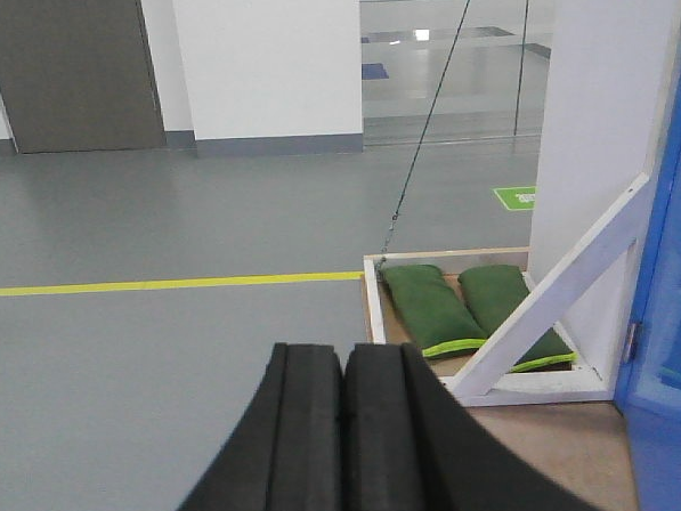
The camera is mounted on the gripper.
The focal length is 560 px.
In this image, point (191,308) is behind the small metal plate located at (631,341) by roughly 68 cm.
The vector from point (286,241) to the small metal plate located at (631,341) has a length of 141 cm.
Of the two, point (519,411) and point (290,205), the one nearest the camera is point (519,411).
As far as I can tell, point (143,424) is 143 cm from the camera.
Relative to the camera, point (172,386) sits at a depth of 155 cm.
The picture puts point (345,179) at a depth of 294 cm.
